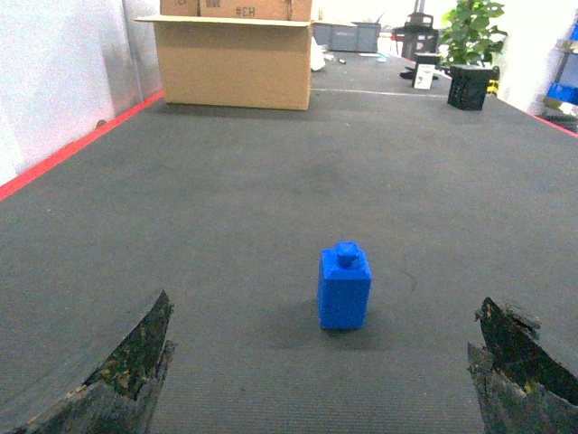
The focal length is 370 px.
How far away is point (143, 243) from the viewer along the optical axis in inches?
19.77

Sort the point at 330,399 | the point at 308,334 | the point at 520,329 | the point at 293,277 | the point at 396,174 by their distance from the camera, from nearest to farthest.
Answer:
1. the point at 520,329
2. the point at 330,399
3. the point at 308,334
4. the point at 293,277
5. the point at 396,174

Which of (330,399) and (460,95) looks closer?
(330,399)

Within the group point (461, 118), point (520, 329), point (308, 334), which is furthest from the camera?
point (461, 118)

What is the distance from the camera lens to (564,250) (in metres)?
0.525

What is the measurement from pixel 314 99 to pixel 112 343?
133.1 cm

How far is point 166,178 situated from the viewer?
2.271 feet

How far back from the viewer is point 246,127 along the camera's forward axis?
0.977 meters

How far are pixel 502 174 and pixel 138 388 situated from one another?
0.854m

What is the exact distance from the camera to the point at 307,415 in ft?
0.997

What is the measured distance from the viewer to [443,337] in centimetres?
37.7

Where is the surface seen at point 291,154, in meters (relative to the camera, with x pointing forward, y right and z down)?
(0.820, -0.015, -0.162)

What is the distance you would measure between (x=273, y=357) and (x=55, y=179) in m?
0.572

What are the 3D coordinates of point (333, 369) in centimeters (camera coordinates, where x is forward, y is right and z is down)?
(34.1, 3.4, 13.3)

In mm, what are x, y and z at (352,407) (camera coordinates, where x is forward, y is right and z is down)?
(311, 47, 154)

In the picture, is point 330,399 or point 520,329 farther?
point 330,399

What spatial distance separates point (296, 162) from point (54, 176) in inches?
18.37

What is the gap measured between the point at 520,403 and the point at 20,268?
1.752ft

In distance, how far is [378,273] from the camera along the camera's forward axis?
0.461 metres

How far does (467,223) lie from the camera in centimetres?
58.1

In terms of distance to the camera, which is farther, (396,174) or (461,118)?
(461,118)

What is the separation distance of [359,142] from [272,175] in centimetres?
30.4

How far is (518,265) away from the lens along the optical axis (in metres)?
0.489
